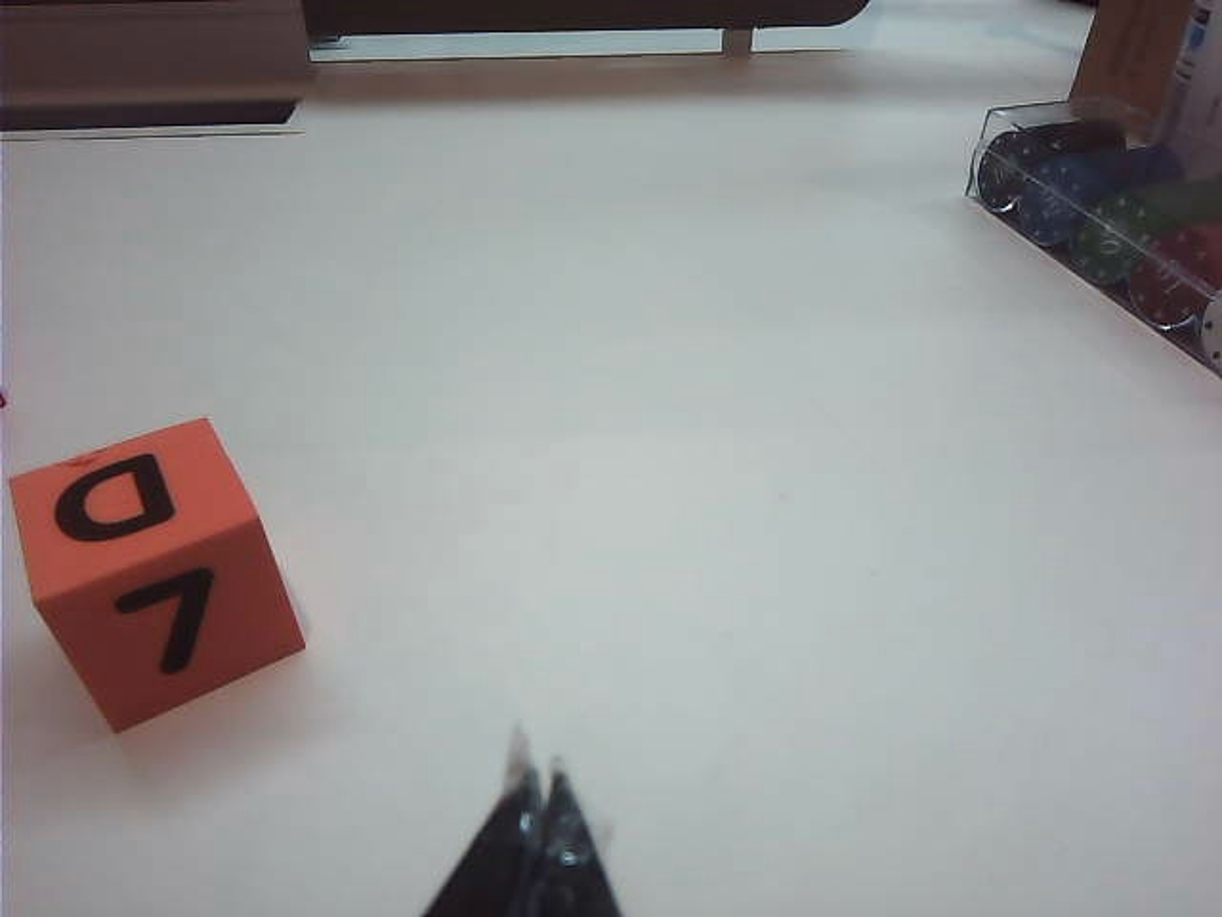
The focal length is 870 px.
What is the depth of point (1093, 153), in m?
0.435
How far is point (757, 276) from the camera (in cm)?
41.5
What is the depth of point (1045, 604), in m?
0.258
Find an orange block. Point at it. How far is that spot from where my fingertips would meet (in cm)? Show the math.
Where the fingertips would meet: at (540, 794), depth ≈ 9.6 cm
Orange block: at (159, 566), depth ≈ 20.6 cm
Forward = object depth - fingertip depth = 20.6 - 9.6 = 11.0 cm
Right of the fingertips ≈ -10.0 cm
Down from the fingertips ≈ -1.1 cm
Total distance = √(forward² + right² + down²) = √(11.0² + (-10.0)² + (-1.1)²) = 14.9 cm
